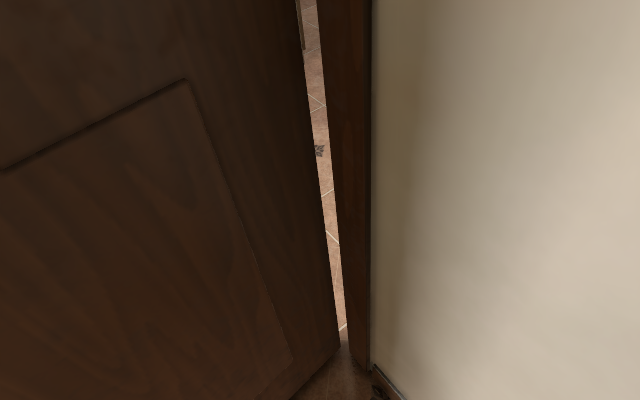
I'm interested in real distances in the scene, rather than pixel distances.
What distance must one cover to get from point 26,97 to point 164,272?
0.760 ft

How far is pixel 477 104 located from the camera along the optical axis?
310mm

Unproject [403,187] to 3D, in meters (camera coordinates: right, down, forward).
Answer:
(0.093, -0.014, 0.454)

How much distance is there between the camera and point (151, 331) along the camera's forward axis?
49.0 cm

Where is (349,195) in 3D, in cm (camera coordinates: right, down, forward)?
(4.0, -0.6, 55.1)

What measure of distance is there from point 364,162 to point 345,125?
0.048m

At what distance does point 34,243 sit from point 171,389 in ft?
1.132

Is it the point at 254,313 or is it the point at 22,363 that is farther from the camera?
the point at 254,313

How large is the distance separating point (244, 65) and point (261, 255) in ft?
0.915

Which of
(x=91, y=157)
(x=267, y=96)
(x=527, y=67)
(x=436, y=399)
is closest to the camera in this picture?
(x=527, y=67)

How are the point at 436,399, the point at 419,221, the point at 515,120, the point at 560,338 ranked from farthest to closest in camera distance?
the point at 436,399 > the point at 419,221 > the point at 560,338 > the point at 515,120

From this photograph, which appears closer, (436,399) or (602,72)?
(602,72)

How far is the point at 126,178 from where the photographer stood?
0.362 metres

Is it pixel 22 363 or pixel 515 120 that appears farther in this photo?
pixel 22 363

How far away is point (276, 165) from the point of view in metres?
0.502

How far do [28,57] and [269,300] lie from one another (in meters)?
0.471

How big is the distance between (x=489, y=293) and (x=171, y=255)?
342 millimetres

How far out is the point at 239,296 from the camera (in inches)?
23.01

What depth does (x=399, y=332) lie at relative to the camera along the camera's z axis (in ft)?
2.305

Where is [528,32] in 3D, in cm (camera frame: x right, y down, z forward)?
(12.7, -10.2, 24.9)

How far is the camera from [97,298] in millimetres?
408

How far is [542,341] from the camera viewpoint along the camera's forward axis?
39.5 centimetres

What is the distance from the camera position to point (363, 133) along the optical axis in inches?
17.36
